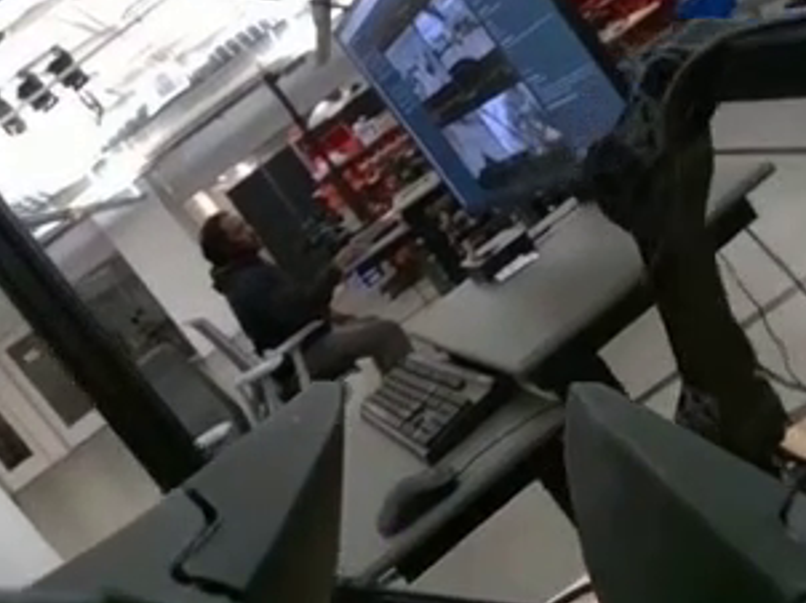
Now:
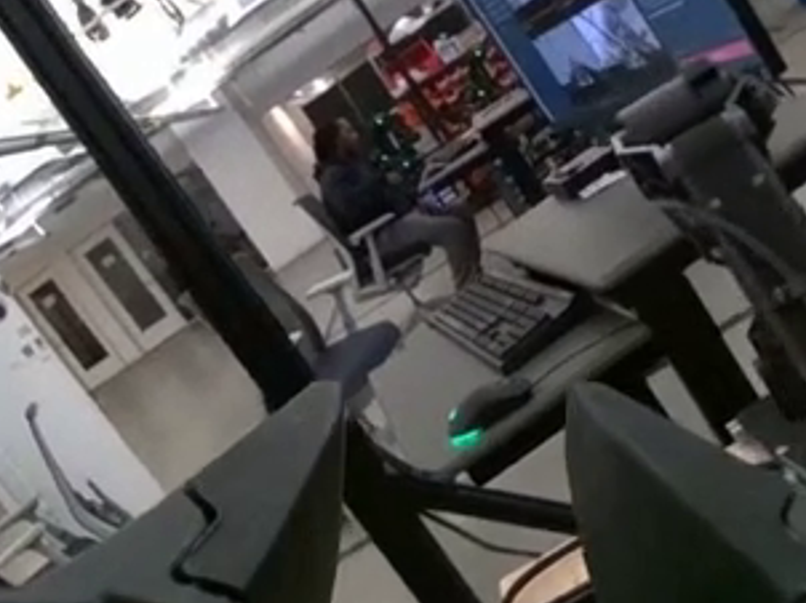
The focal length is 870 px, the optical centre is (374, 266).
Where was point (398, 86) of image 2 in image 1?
[320, 169]
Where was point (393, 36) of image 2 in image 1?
[313, 120]
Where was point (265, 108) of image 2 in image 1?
[188, 194]
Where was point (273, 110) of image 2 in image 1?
[197, 196]
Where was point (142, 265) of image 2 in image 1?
hidden
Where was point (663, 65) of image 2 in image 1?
[562, 153]
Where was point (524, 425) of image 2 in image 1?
[455, 511]
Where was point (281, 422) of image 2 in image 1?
on the gripper
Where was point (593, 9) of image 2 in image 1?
[495, 102]
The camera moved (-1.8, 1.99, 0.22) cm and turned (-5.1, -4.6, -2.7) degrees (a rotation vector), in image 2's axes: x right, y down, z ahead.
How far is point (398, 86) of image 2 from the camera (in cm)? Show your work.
In image 1: (320, 169)
Lens distortion: small
Without the rotation = (320, 169) rotated by (5.1, 4.6, 2.7) degrees = (396, 89)
Disparity in y = 89 − 86 = 3 px, too small to triangulate
Depth ≈ 490.6 cm
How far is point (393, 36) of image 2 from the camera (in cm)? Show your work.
In image 1: (313, 120)
Lens distortion: small
Without the rotation = (313, 120) rotated by (5.1, 4.6, 2.7) degrees = (391, 38)
Disparity in x = 391 − 393 = -2 px, too small to triangulate
Depth ≈ 494.9 cm
